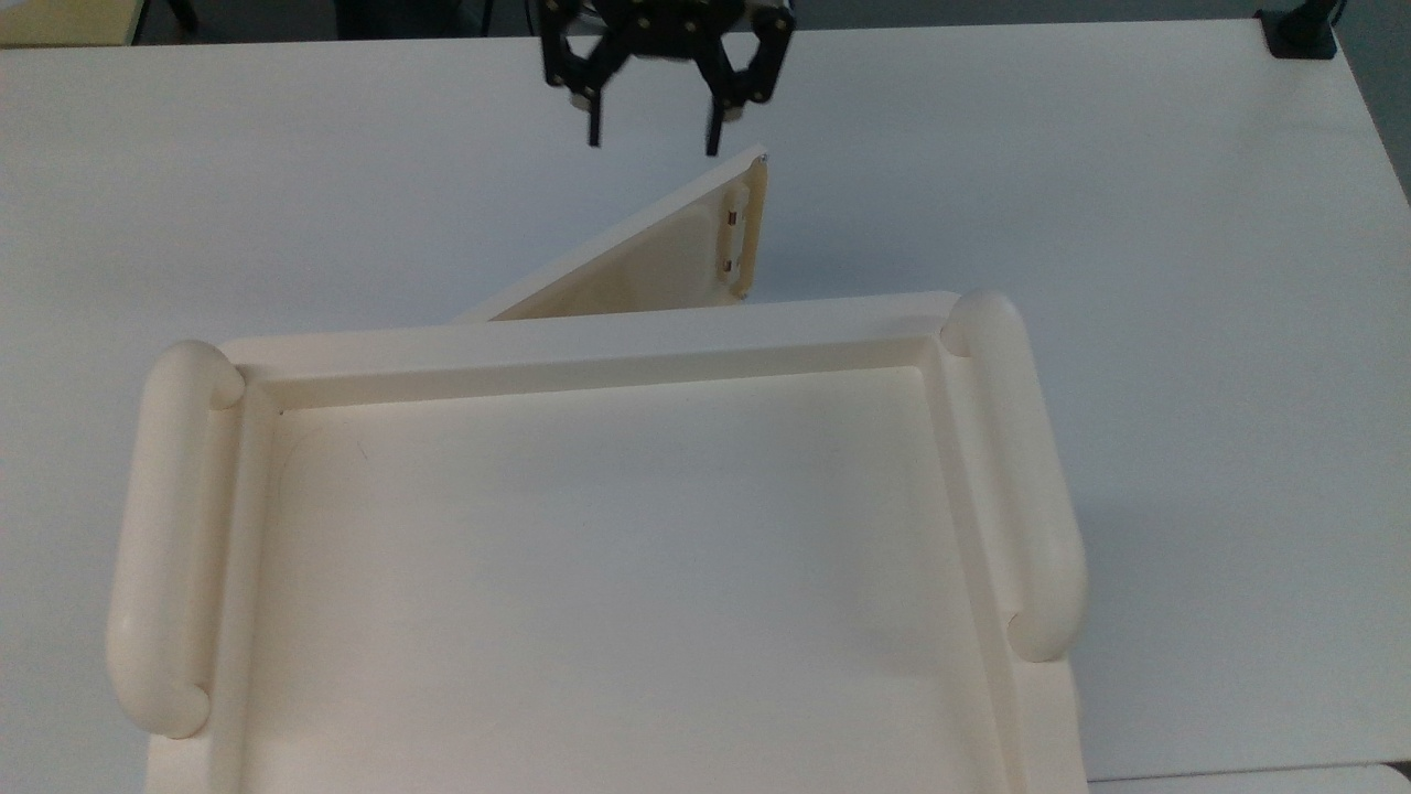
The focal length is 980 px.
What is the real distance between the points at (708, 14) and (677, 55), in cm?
3.1
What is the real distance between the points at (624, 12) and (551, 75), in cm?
5.8
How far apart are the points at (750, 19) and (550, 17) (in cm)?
11.0
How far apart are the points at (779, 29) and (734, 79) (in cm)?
4.8
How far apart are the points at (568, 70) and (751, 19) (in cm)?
10.9
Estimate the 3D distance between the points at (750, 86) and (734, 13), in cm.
4.7
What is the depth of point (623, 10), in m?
0.53
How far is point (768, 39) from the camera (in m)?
0.55
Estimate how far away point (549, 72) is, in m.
0.56
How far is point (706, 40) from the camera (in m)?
0.54
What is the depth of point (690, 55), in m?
0.55
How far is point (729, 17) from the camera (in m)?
0.54
